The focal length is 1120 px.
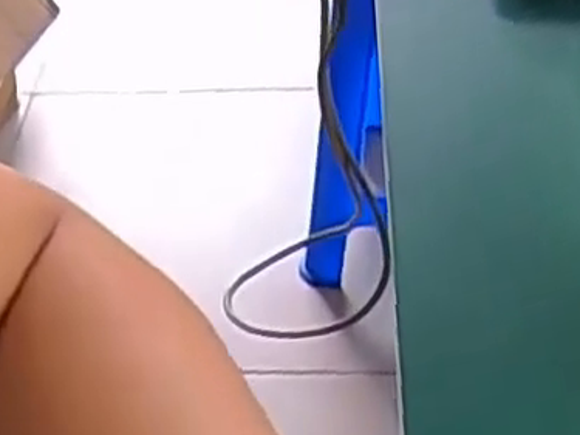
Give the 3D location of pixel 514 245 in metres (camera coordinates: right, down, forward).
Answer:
(0.128, 0.016, 0.646)

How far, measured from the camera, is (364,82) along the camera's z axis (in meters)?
0.926

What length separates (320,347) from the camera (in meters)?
1.316

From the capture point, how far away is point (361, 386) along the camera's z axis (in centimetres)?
134.9

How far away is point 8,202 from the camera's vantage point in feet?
1.046

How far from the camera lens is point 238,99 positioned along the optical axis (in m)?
1.788

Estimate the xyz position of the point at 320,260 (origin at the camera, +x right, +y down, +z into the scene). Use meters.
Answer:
(0.037, 0.052, 1.351)

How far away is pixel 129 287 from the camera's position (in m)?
0.307

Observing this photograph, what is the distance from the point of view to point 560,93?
1.865 feet

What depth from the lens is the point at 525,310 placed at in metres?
0.659

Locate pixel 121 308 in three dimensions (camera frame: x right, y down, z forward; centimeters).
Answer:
(-4.5, 2.4, 29.4)

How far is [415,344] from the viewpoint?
70.2 centimetres
